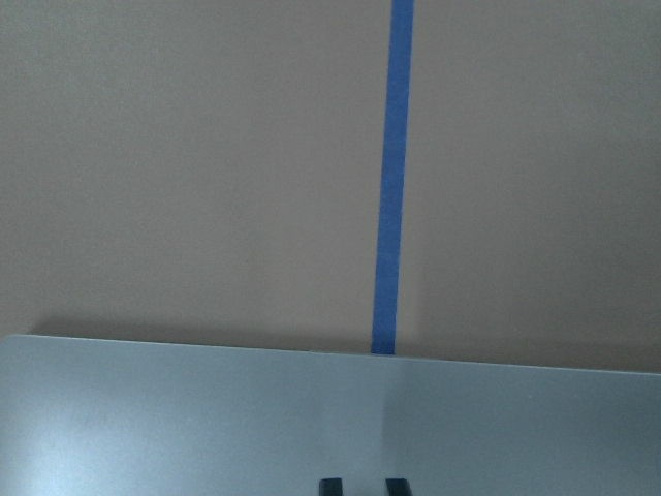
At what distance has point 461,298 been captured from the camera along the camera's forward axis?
20.8 centimetres

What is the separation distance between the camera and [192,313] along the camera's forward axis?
0.684ft

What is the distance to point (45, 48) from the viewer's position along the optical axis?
0.721 feet

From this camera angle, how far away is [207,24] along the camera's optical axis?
0.721 feet

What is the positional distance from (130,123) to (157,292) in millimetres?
78

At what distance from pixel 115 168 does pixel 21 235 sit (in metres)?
0.051

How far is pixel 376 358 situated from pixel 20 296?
0.158 meters

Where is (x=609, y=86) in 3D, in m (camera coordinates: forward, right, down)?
(0.215, 0.126, -0.074)

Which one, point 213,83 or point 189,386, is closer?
point 189,386

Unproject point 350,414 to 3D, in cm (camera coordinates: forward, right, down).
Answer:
(19.3, 0.8, 6.6)

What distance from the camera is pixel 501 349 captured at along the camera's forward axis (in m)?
0.205

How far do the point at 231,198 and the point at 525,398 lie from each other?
0.149 meters

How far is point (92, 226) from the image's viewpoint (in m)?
0.212

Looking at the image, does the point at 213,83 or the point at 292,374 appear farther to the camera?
the point at 213,83

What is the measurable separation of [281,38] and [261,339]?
0.445 feet

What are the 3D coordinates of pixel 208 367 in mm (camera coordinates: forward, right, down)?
(196, -50, 48)

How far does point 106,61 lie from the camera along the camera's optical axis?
219 mm

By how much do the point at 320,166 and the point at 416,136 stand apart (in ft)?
0.147

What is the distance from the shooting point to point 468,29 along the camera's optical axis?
0.218m

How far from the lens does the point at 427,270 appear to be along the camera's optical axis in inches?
8.22
